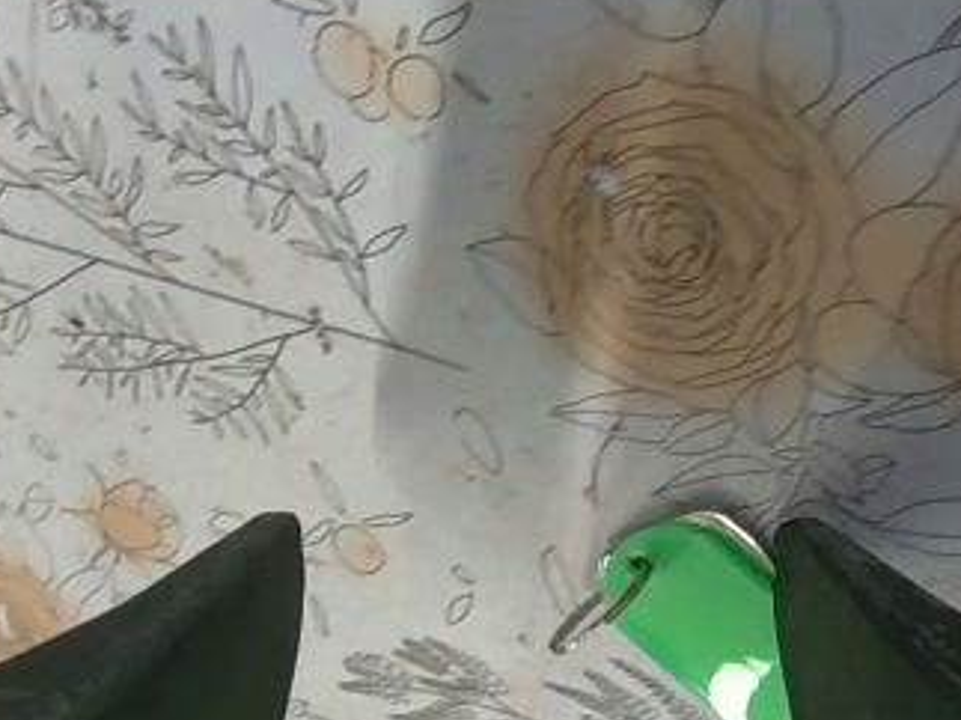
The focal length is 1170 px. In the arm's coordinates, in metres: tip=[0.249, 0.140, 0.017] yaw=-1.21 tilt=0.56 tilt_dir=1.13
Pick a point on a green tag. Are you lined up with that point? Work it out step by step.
Green tag: at (700, 611)
Where the gripper would land: (580, 490)
Error right in the image ≈ 0.018 m
Error up in the image ≈ -0.013 m
Image right, in the arm's axes = (cos(yaw), sin(yaw)) = (cos(-1.21), sin(-1.21)) = (0.353, -0.936)
Image up, in the arm's axes = (-sin(yaw), cos(yaw)) = (0.936, 0.353)
Move = error right × image right + error up × image up = 0.018 × (0.353, -0.936) + (-0.013) × (0.936, 0.353) = (-0.006, -0.021) m
Goal = tip + move = (0.249, 0.140) + (-0.006, -0.021) = (0.243, 0.119) m
Distance to move = √((-0.006)² + (-0.021)²) = 0.022 m
Lined up (within 0.02 m)? 0.022 ≥ 0.02, so no
